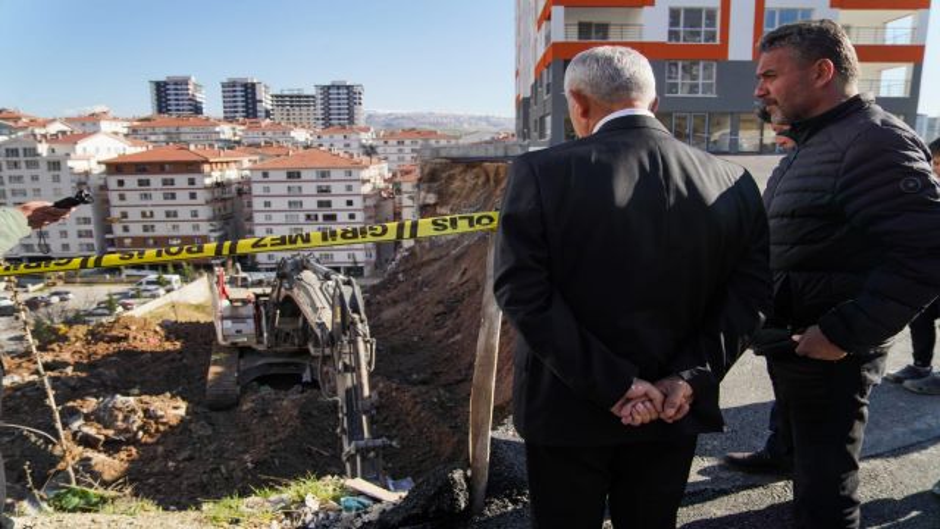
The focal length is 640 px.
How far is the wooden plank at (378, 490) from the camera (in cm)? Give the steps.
Edge pixels: (343, 480), (402, 498)
Actual size: about 36.8 cm
Apparent size = sqrt((402 - 343)^2 + (498 - 480)^2) = 62 px
Depth = focal length * actual size / apparent size = 640 * 36.8 / 62 = 379.9 cm
